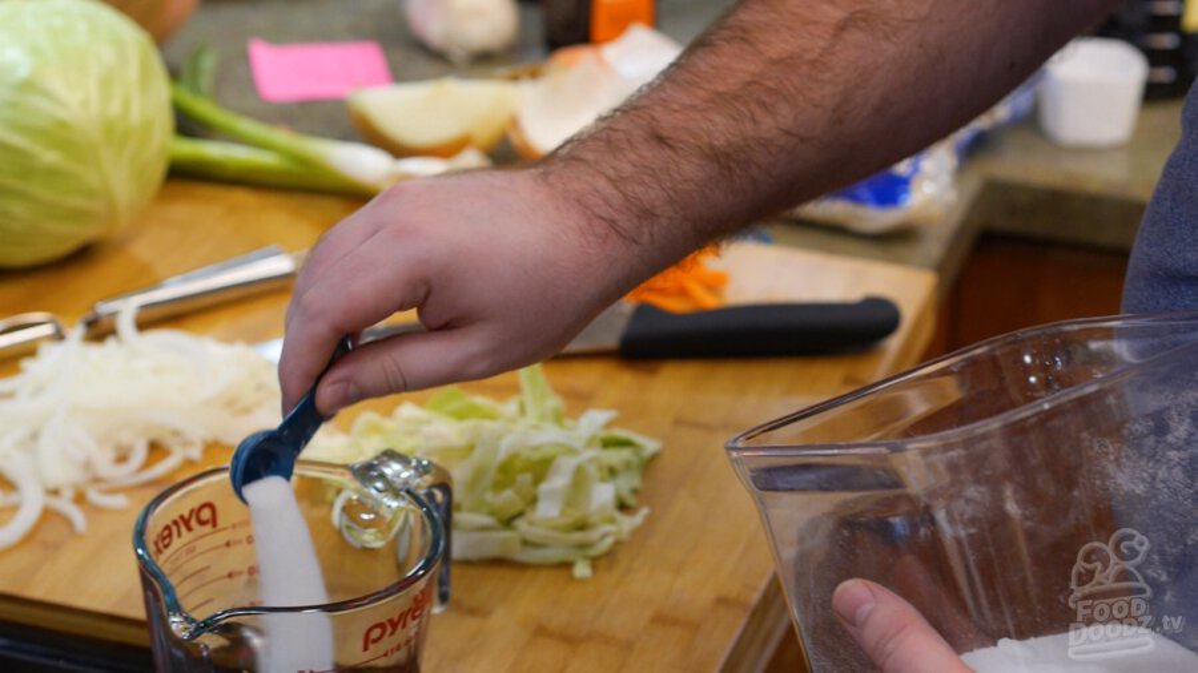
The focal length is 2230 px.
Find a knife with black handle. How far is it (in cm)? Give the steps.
Position in the image: (738, 329)
Edge pixels: (570, 342), (897, 323)
Size in pixels = sqrt((897 - 570)^2 + (342 - 323)^2) = 328 px
Physical size: about 15.3 cm
Depth = focal length * physical size / size in pixels = 2230 * 15.3 / 328 = 104.0 cm
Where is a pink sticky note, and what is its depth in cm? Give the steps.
Position in the image: (316, 69)
Edge pixels: (250, 71), (388, 68)
Size in pixels = sqrt((388 - 250)^2 + (71 - 68)^2) = 138 px
Physical size: about 8.5 cm
Depth = focal length * physical size / size in pixels = 2230 * 8.5 / 138 = 137.4 cm
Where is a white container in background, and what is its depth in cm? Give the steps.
Position in the image: (1092, 92)
Edge pixels: (1057, 142), (1128, 44)
Size in pixels = sqrt((1128 - 1057)^2 + (142 - 44)^2) = 121 px
Physical size: about 7.3 cm
Depth = focal length * physical size / size in pixels = 2230 * 7.3 / 121 = 134.5 cm
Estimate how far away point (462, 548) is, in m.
0.91
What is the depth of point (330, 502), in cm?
85.2
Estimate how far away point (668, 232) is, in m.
0.84
